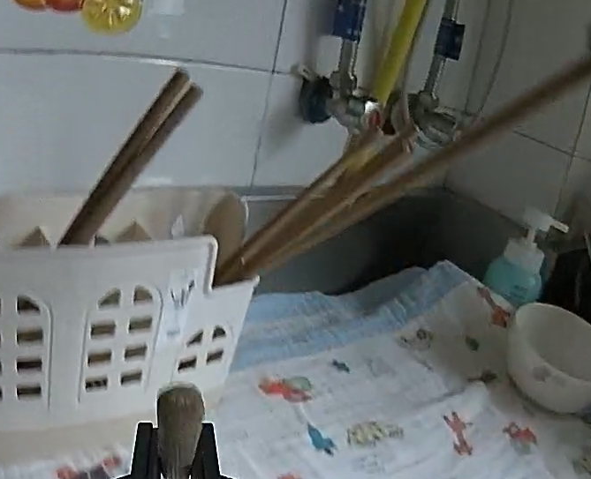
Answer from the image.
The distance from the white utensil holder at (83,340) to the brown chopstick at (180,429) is 17.8 cm.
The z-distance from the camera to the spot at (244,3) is 42.1 cm.
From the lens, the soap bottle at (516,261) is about 57.2 cm away.
